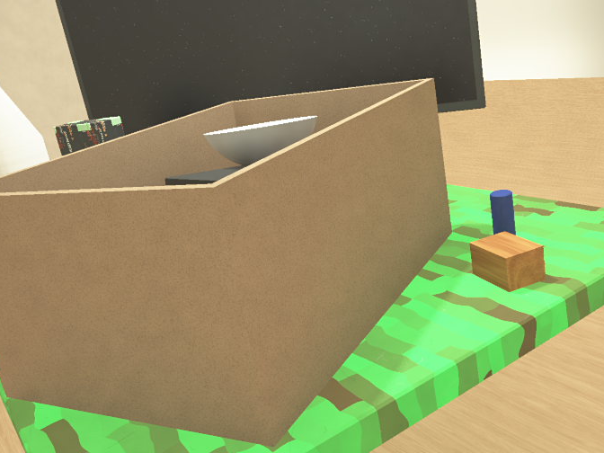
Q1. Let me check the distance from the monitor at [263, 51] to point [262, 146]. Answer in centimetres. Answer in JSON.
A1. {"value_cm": 32.4}

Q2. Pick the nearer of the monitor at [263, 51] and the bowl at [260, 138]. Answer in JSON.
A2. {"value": "bowl"}

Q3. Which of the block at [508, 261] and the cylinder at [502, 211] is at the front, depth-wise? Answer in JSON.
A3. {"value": "block"}

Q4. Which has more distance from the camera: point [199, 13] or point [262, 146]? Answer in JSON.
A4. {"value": "point [199, 13]"}

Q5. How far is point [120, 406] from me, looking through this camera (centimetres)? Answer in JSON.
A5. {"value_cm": 47.3}

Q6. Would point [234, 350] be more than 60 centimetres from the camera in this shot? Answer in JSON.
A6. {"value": false}

